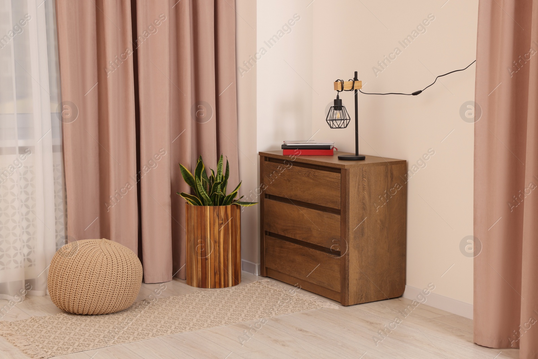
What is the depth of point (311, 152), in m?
3.18
